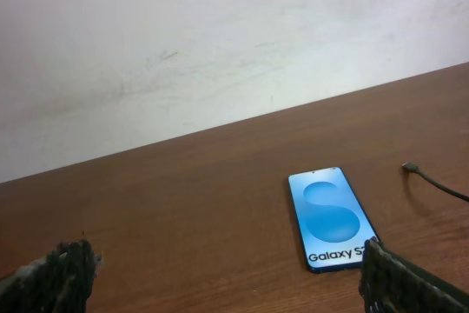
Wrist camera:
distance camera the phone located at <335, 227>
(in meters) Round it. around 0.31 m
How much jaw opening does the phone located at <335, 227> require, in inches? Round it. around 3 in
